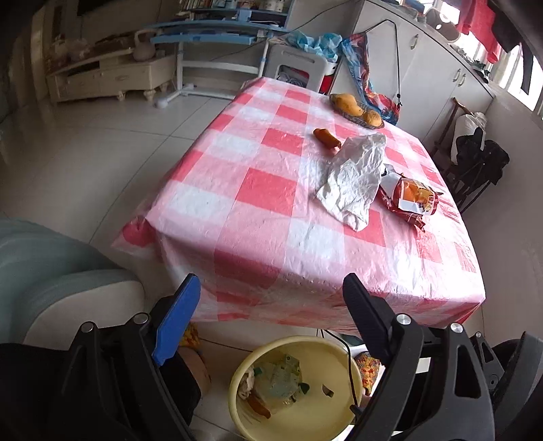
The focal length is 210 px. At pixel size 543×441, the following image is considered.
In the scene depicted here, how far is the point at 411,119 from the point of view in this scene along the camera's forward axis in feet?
3.579

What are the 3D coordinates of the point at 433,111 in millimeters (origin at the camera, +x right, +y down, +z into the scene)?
(1149, -765, 976)

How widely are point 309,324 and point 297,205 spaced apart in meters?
0.244

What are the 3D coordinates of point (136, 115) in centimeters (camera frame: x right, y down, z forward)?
(-85.0, -67.1, 101.0)

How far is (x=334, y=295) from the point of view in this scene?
0.186m

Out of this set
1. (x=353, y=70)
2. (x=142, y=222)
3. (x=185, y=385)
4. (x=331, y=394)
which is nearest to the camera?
(x=142, y=222)

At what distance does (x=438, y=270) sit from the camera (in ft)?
0.670

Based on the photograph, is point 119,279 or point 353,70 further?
point 353,70

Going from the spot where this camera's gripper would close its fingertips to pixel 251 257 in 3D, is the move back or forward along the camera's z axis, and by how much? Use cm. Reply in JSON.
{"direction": "forward", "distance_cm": 4.0}

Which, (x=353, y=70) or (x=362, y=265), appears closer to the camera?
(x=362, y=265)

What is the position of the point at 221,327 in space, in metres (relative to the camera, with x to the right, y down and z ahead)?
(-0.132, 0.287, 0.498)

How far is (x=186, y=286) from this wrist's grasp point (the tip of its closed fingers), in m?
0.054

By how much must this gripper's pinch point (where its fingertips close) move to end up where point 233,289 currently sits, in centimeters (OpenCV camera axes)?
(-4.3, 4.6, 10.3)

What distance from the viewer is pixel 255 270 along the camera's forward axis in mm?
175

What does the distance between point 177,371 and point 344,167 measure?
14.64 inches

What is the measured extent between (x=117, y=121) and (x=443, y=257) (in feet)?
5.126

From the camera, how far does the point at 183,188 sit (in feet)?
0.630

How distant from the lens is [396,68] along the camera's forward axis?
0.843 metres

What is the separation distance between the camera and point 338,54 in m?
0.882

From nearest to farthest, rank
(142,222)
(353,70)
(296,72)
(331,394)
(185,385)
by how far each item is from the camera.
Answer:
(142,222) → (185,385) → (331,394) → (353,70) → (296,72)

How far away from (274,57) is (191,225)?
1.276 metres

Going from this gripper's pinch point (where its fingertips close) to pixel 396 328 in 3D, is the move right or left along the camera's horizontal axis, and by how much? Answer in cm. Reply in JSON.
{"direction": "right", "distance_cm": 5.1}

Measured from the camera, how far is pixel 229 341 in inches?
18.91

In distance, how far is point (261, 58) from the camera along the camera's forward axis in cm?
100.9

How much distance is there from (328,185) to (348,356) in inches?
10.97

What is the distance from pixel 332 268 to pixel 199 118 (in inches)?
47.12

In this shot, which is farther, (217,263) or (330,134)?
(330,134)
